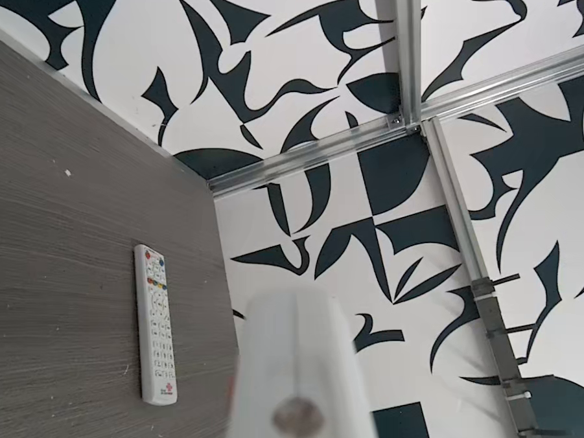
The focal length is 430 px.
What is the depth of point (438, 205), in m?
0.813
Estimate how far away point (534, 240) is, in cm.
76.2
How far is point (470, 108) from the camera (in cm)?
82.0
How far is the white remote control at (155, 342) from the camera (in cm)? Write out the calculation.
True size ≈ 18.2 cm
Opposite edges: (150, 249), (160, 405)
Apparent size = √((160 - 150)² + (405 - 249)²) = 156 px
Distance = focal length × true size / apparent size = 430 × 18.2 / 156 = 50.2 cm
